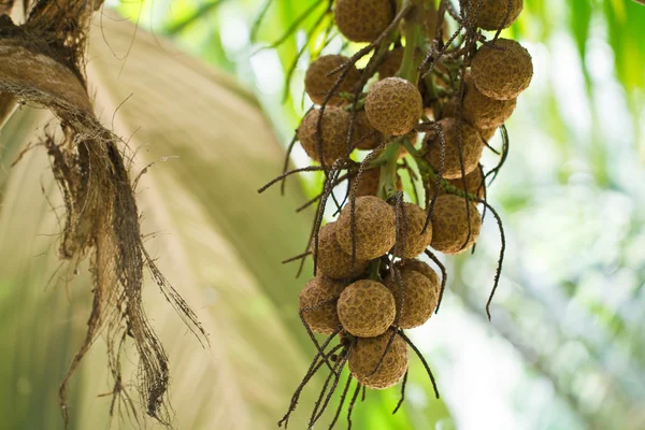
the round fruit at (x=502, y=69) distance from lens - 1.3 metres
